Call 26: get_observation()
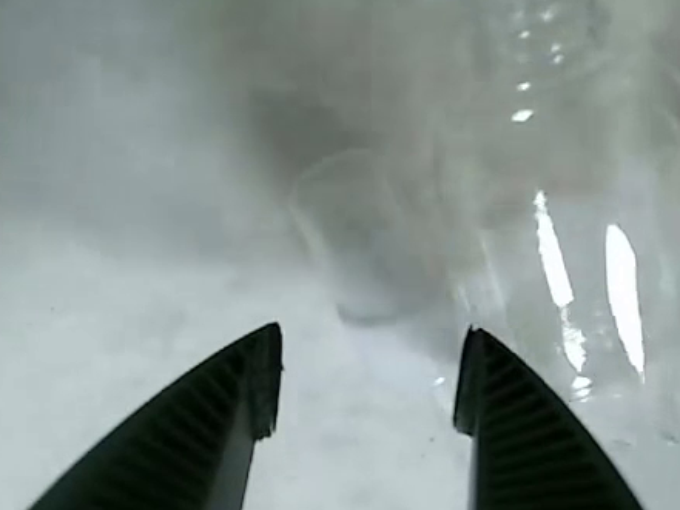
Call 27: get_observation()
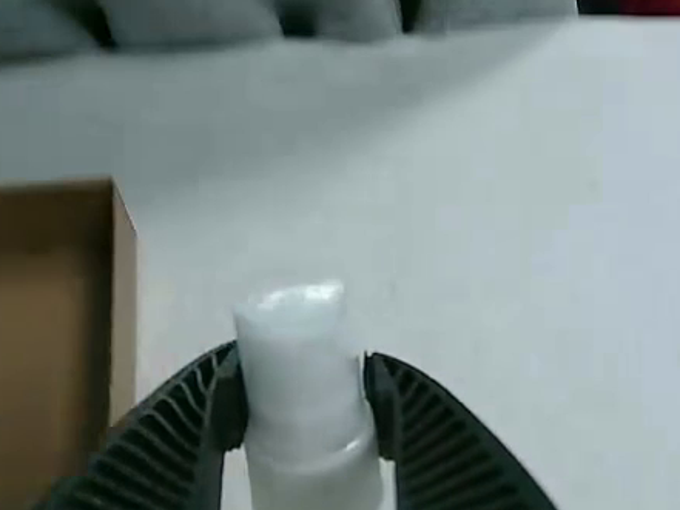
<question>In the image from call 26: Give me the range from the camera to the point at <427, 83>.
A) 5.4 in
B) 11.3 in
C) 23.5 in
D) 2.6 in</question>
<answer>A</answer>
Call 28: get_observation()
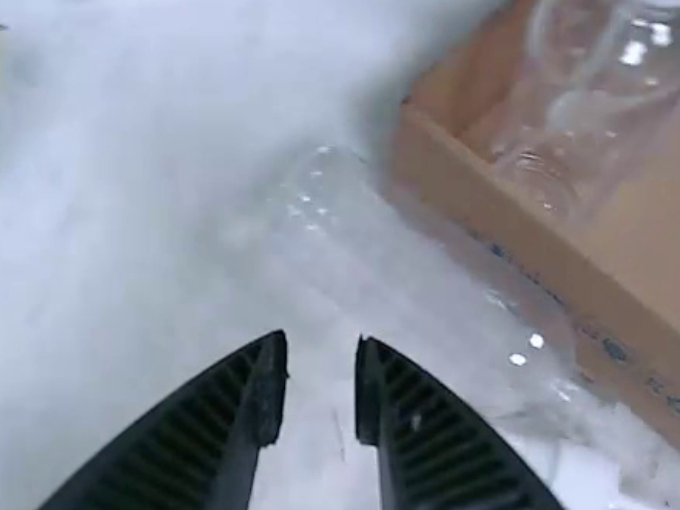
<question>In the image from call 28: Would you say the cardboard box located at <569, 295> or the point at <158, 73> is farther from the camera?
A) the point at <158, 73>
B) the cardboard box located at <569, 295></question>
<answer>A</answer>
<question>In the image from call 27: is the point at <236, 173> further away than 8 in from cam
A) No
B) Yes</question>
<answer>B</answer>
